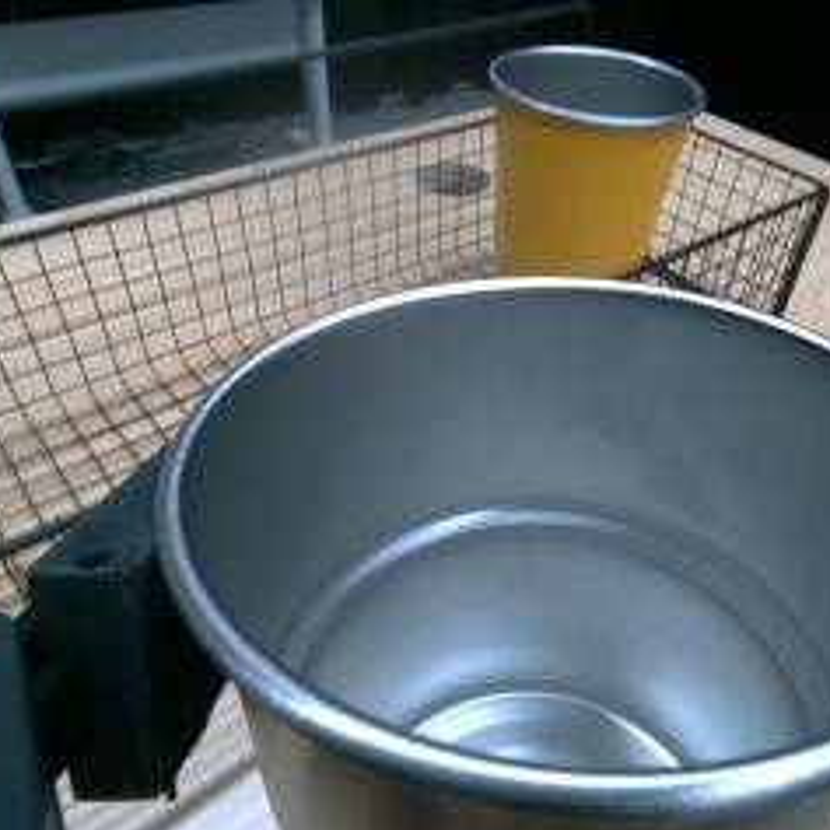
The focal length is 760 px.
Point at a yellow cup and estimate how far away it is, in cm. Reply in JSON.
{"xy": [590, 159], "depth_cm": 27.4}
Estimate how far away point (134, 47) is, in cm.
160.7
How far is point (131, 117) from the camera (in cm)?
201.8
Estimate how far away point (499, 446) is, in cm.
10.8
